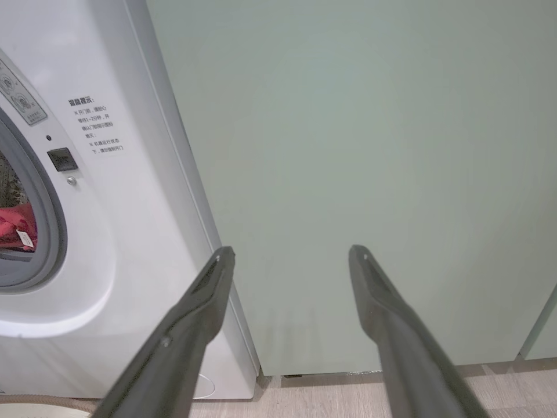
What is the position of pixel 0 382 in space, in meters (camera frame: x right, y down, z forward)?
(-0.561, 0.348, 0.534)

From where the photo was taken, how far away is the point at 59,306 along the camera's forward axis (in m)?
0.416

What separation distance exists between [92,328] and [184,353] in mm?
443

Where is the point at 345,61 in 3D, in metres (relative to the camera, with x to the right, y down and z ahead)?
(0.054, -0.118, 0.234)

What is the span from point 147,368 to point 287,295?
32.0 centimetres

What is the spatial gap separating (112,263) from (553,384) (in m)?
0.761

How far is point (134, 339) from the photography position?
16.28 inches

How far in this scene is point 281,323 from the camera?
0.397 metres

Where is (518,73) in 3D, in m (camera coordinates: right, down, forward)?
(0.199, -0.113, 0.229)

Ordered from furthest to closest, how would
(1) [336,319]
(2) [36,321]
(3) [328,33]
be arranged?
(2) [36,321], (1) [336,319], (3) [328,33]

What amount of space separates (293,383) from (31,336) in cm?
46.2

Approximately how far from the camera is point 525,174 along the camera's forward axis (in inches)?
10.66

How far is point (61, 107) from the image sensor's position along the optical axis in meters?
0.250

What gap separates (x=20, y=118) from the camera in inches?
11.02

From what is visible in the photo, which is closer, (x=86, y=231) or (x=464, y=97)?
(x=464, y=97)

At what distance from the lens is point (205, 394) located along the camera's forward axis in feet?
1.629

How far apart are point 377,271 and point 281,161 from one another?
0.200 m

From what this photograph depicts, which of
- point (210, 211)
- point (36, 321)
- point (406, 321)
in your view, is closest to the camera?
point (406, 321)

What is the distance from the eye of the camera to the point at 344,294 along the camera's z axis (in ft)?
1.189

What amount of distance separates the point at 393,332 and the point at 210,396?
1.828ft

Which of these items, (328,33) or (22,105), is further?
(22,105)

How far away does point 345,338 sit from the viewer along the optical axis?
1.339 ft

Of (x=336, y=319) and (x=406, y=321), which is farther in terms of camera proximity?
(x=336, y=319)
